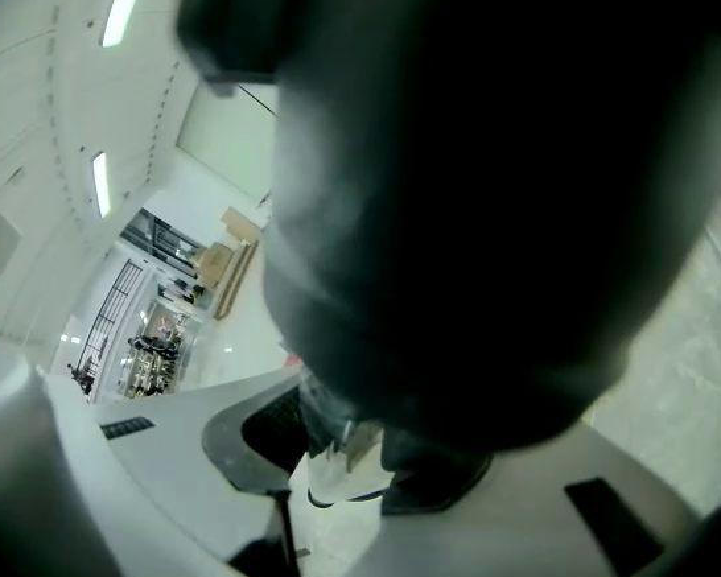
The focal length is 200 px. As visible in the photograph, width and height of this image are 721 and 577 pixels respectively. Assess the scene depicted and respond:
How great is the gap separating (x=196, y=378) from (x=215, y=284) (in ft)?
7.33

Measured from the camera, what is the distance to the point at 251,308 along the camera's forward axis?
8.086 feet

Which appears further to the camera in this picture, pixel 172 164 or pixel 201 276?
pixel 201 276

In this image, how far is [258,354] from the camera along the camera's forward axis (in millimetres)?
1760

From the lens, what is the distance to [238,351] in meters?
2.13

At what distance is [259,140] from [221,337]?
3335mm

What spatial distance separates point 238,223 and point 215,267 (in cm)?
126.2

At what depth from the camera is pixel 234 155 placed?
2.61 metres

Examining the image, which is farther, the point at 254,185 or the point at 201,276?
the point at 201,276

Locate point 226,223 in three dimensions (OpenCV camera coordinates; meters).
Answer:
(-3.041, -1.431, 3.819)

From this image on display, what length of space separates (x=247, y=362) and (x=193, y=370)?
2357 mm

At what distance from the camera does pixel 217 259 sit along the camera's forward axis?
13.751 ft

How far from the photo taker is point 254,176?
9.854ft

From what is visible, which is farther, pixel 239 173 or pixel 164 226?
pixel 164 226

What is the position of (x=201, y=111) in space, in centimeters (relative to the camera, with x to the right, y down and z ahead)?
(-247.0, -272.9, 185.4)

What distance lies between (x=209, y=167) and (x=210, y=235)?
197.3 centimetres

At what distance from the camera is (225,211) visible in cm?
356.6

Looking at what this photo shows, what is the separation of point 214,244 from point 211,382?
350.7 centimetres

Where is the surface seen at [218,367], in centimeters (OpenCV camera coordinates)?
(-201.2, 118.7, 241.1)

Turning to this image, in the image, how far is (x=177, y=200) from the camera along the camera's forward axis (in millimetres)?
3156

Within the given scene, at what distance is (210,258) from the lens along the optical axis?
4.11 metres
